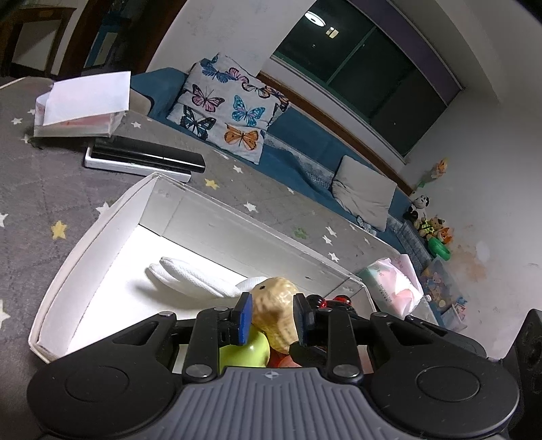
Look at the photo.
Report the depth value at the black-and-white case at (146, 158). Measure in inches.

It's about 11.3in away.

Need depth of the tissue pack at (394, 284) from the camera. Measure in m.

About 0.407m from the camera.

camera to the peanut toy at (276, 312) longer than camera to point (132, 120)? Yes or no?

no

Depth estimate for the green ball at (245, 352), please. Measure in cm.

The green ball at (245, 352) sits about 16.7cm away.

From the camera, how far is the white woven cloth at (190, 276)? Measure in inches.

Roughly 6.8in from the viewpoint.

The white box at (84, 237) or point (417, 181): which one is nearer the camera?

The white box at (84, 237) is closest.

